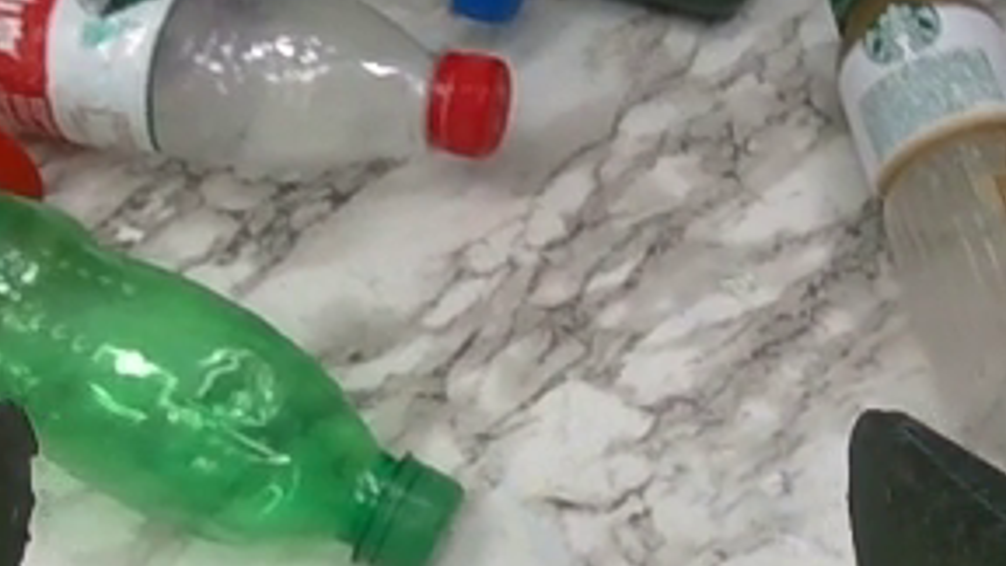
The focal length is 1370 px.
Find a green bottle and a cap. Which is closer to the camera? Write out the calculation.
Green bottle: pixel (165, 393), depth ≈ 34.2 cm
Cap: pixel (469, 96), depth ≈ 40.9 cm
Comparison: 34.2 < 40.9
Closer to the camera: green bottle
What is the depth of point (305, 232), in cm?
43.6
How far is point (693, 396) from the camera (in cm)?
39.4
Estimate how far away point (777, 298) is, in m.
0.413
